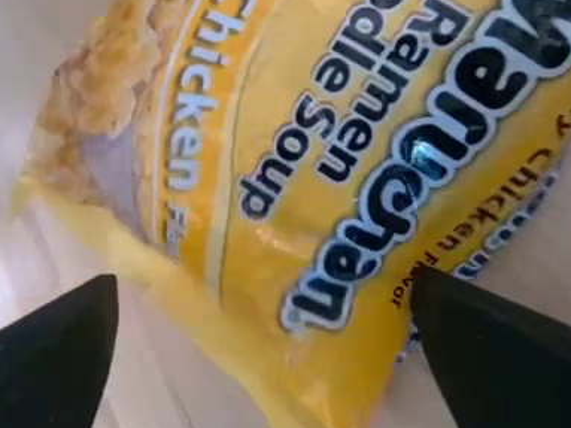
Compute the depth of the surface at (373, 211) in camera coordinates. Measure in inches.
The surface at (373, 211) lies at roughly 3.7 inches from the camera.
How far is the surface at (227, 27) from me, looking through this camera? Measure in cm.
Relative to the camera, the surface at (227, 27) sits at a depth of 9.8 centimeters.
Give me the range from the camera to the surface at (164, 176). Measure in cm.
The distance from the camera to the surface at (164, 176) is 10.4 centimeters.
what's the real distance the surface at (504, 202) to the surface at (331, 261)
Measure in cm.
Taking depth into account, the surface at (504, 202) and the surface at (331, 261) are 3.4 centimeters apart.
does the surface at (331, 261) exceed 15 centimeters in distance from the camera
no
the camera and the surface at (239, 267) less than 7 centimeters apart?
no
